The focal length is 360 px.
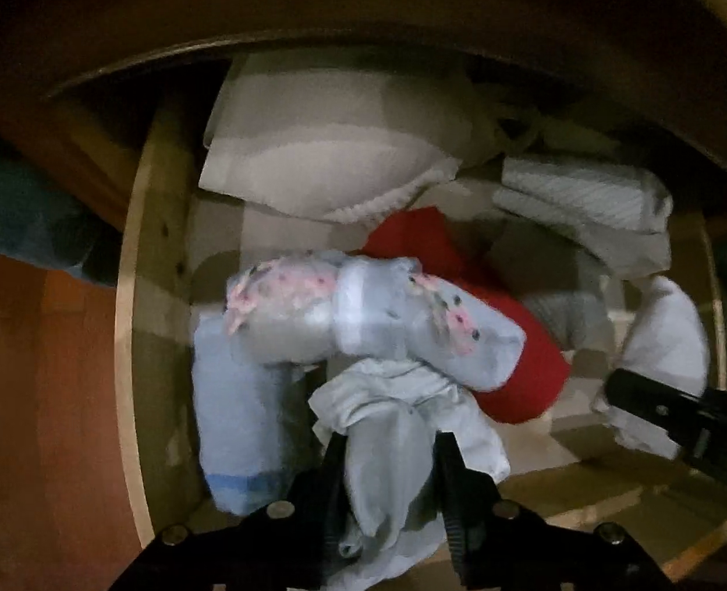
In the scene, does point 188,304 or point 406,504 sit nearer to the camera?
point 406,504

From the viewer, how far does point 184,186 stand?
189mm

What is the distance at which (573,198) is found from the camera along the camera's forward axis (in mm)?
187

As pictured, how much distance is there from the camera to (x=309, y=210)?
0.666 ft

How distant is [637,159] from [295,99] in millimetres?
270

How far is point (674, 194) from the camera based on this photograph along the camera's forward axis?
19.7 centimetres

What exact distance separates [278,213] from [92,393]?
45.2 centimetres

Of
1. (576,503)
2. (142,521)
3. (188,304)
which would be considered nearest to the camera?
(142,521)

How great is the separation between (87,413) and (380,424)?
1.784ft

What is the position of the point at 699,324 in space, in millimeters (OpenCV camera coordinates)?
(178, 7, 127)

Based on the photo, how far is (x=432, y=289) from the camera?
0.138 metres

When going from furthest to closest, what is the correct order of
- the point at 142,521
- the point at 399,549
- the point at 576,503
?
1. the point at 576,503
2. the point at 142,521
3. the point at 399,549

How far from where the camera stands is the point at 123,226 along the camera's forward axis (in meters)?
0.171

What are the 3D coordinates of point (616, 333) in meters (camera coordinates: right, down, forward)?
(0.201, 0.024, 0.233)

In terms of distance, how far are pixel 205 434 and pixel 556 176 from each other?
24.6 cm

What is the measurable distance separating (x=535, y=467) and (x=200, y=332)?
0.758 feet

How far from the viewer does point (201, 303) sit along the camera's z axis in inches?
8.14

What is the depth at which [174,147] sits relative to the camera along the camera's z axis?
0.169 meters

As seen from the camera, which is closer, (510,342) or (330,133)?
(510,342)

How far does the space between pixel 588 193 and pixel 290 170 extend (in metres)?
0.173

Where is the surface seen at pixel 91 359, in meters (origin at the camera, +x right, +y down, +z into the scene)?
(-0.423, 0.080, 0.429)

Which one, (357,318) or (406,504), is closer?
(406,504)

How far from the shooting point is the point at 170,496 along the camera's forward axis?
141mm
